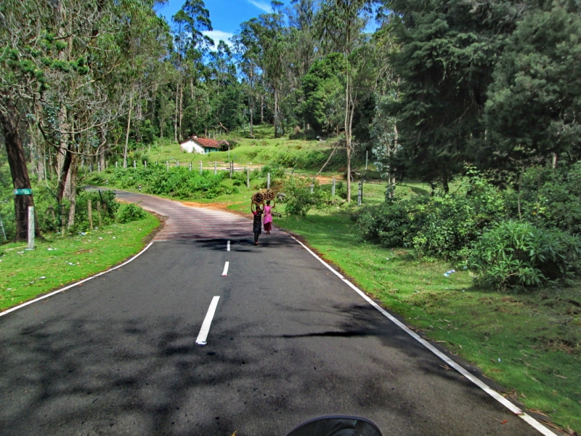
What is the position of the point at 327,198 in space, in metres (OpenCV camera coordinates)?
(2.56, -1.34, 28.56)

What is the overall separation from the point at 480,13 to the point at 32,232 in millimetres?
21593

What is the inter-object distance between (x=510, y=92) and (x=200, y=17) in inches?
2927

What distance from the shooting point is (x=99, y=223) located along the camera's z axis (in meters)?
20.9

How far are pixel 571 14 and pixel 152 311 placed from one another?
19.1 m

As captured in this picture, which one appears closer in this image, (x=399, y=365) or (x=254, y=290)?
(x=399, y=365)

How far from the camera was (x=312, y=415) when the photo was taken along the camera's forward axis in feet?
12.5

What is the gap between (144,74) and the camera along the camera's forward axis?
40344mm

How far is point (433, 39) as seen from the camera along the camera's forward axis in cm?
1984

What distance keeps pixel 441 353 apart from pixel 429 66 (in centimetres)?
1784

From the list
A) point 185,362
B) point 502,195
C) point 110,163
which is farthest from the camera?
point 110,163

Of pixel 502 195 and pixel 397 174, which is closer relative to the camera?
pixel 502 195

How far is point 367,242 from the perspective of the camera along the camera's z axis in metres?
17.3

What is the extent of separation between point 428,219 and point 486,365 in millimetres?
9259

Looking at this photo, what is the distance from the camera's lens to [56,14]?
1745 cm

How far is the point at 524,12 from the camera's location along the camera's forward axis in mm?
18453

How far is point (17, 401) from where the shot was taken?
4027mm

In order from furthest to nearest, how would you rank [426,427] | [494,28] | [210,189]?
1. [210,189]
2. [494,28]
3. [426,427]

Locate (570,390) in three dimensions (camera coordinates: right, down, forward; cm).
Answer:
(320, 197, 468)

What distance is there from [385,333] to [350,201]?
24.7m

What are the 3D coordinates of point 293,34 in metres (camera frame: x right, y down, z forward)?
(0.49, -35.55, 79.25)

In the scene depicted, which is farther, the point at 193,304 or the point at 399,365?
the point at 193,304

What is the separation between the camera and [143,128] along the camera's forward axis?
70688 mm
